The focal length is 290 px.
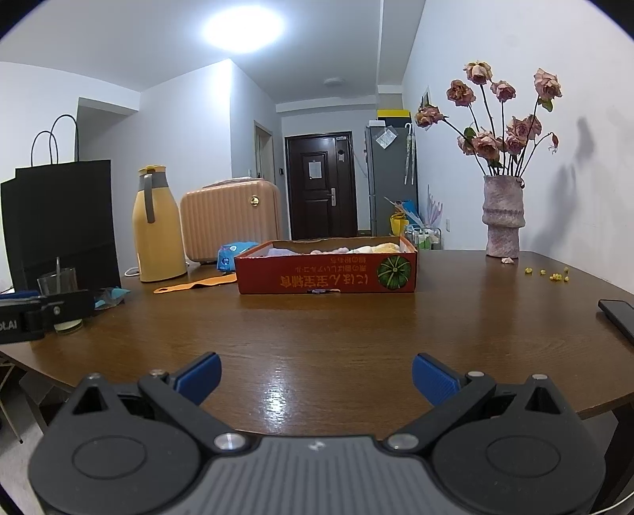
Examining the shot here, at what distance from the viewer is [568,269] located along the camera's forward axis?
574 millimetres

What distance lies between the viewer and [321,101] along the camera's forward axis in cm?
422.2

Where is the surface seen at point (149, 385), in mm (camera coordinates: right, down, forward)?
(-51, 30, 75)

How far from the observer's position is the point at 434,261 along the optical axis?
0.728 meters

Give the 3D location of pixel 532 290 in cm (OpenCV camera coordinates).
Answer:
(40.6, 0.9, 45.0)

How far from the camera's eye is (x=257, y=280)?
53.3cm

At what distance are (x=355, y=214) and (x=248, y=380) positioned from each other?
4891 mm

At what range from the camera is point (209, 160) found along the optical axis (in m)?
2.857

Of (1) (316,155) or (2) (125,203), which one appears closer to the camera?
(2) (125,203)

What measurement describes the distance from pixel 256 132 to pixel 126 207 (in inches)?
79.05

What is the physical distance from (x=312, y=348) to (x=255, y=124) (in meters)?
3.956

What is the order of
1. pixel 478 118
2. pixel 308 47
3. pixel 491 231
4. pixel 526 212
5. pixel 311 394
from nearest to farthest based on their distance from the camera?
1. pixel 311 394
2. pixel 491 231
3. pixel 526 212
4. pixel 478 118
5. pixel 308 47

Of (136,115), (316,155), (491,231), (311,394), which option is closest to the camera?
(311,394)

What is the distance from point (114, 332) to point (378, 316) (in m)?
0.410

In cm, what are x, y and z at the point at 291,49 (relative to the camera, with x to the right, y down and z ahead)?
(-29.5, -264.6, 249.4)

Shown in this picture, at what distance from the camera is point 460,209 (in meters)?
1.696

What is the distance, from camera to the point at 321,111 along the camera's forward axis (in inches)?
176.04

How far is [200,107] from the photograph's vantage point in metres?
2.703

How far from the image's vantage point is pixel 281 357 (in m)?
0.311

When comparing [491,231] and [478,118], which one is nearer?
[491,231]

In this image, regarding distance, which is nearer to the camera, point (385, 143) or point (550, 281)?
point (550, 281)

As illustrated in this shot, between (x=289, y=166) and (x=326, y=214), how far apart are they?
1.080 metres

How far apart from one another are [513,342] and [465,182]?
159.8 cm
